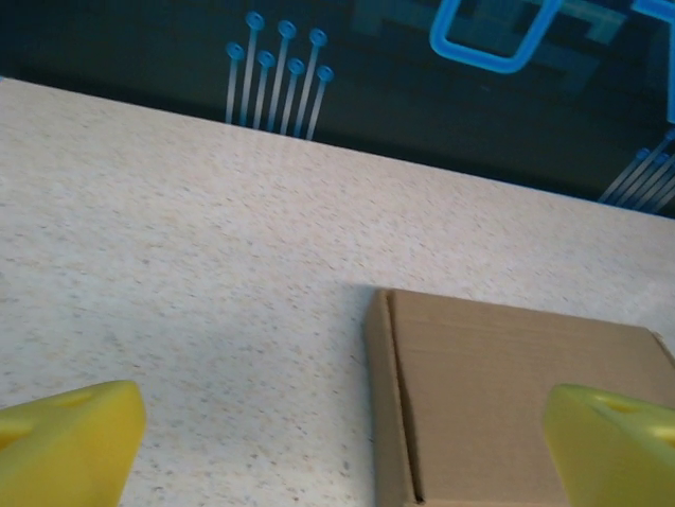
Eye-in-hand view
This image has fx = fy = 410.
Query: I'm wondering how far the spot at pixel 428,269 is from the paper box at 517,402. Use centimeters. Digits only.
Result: 18.0
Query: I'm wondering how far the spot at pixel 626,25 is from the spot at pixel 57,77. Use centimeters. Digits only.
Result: 69.2
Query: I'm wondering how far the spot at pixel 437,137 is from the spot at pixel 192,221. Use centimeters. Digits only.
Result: 36.4
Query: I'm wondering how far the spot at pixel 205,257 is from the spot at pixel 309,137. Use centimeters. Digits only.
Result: 27.0
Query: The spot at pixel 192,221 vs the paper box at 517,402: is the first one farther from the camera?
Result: Yep
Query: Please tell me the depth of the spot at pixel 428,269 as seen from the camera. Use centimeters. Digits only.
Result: 44.8
